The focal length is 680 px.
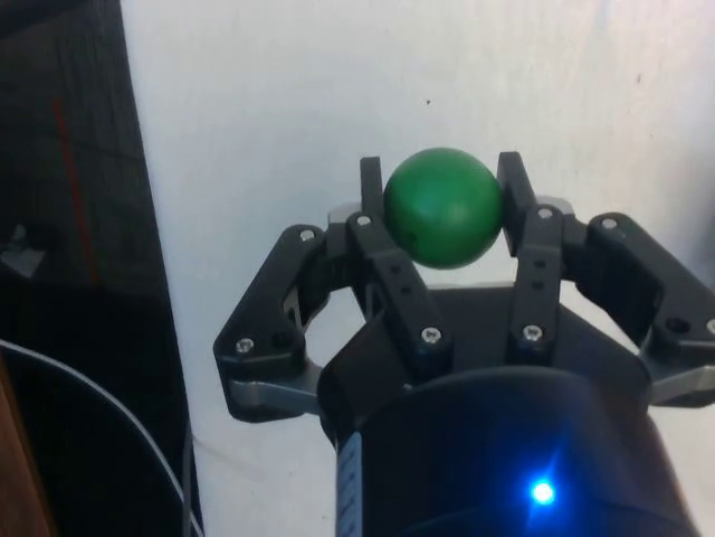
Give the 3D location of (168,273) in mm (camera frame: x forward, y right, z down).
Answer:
(509, -143, -5)

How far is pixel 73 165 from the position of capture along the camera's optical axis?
1445mm

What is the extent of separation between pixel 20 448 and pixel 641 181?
2.177 feet

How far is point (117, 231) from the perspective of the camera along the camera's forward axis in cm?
151.5

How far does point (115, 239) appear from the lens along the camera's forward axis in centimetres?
152.8

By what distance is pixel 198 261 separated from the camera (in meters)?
0.495

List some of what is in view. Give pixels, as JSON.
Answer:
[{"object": "ball", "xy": [444, 206]}]

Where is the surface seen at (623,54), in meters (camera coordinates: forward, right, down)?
(0.366, 0.141, -0.121)

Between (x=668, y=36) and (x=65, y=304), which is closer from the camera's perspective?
(x=668, y=36)

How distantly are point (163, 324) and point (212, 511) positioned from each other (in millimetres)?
1038

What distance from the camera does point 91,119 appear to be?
1.382 metres

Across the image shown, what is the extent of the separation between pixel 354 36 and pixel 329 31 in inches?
0.59

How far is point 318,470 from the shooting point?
599 millimetres

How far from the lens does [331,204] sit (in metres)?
0.448

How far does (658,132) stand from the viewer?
38.6 centimetres

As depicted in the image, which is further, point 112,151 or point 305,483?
point 112,151

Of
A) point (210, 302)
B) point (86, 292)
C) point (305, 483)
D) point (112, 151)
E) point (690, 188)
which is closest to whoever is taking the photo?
point (690, 188)

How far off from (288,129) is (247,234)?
8.6 centimetres
